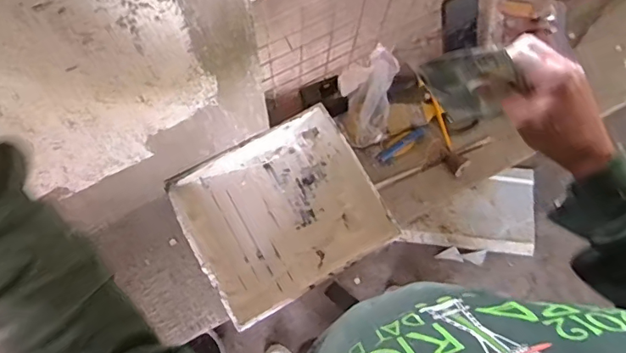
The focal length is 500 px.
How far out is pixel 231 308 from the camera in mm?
825

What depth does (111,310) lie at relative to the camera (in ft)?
1.182

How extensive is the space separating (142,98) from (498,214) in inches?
52.46

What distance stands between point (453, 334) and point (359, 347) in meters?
0.101

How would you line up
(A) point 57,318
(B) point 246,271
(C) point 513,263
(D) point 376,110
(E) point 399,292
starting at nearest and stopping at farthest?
(A) point 57,318 < (E) point 399,292 < (B) point 246,271 < (D) point 376,110 < (C) point 513,263

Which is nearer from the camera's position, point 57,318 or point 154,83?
point 57,318

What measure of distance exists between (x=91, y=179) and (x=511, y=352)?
0.625 meters

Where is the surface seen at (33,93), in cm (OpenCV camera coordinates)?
(-28.1, -8.3, 49.9)

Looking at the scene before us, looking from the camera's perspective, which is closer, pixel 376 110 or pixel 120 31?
pixel 120 31

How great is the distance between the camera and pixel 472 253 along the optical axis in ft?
5.302

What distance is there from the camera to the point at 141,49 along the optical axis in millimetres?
510

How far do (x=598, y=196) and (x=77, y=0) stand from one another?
0.502 m

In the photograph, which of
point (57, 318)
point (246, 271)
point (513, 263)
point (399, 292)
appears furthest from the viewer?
point (513, 263)

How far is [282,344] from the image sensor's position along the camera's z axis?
4.991 feet

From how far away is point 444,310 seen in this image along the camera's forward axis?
0.427 metres

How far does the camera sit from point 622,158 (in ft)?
1.527

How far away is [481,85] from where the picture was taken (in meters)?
0.505

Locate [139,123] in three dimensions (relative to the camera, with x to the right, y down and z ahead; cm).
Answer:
(-22.7, -6.9, 64.9)

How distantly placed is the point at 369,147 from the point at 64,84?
591mm

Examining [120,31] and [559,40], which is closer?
[120,31]

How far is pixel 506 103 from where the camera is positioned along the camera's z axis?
0.495m

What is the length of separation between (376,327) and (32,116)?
0.418m

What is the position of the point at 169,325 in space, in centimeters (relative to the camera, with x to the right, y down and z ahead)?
(-25.8, 26.7, 88.7)
